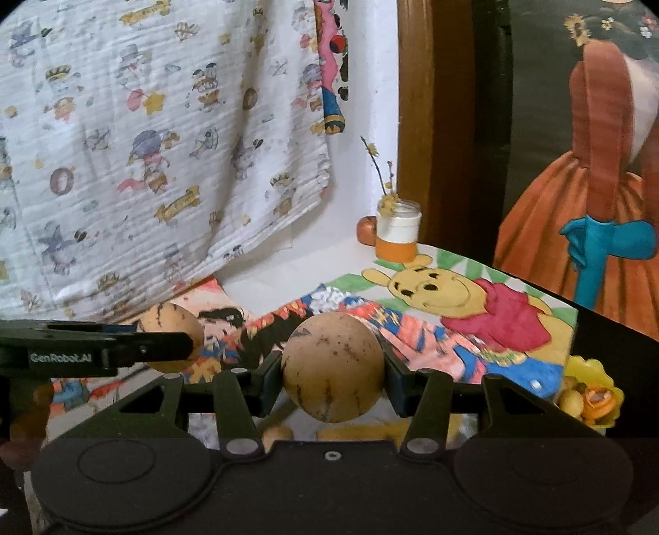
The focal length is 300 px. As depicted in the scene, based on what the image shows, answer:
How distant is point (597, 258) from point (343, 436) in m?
0.675

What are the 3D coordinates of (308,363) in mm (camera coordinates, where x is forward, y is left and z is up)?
(114, 9, -30)

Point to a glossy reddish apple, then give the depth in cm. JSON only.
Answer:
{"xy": [367, 231], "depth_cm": 61.6}

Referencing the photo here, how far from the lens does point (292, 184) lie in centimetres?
48.6

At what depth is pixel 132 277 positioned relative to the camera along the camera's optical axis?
360mm

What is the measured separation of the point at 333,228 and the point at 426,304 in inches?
10.87

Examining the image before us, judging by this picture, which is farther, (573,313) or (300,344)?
(573,313)

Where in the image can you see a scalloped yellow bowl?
(585, 372)

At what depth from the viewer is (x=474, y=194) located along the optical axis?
2.299 feet

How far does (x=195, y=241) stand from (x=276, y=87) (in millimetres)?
270

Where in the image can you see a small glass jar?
[398,237]

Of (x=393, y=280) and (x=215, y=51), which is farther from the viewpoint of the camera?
(x=393, y=280)

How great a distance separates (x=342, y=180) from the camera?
600 millimetres

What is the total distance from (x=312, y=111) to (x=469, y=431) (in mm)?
501

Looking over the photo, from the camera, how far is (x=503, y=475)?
4.2 centimetres

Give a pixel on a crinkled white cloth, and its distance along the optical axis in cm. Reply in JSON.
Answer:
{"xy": [165, 144], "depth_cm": 32.4}

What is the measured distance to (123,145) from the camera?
0.286 meters

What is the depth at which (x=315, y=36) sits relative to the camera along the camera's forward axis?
39.6 cm

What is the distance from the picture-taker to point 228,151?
394 millimetres

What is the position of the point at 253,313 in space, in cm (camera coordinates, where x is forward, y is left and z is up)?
(43.0, 11.2, -4.2)

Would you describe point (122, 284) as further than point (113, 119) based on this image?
Yes
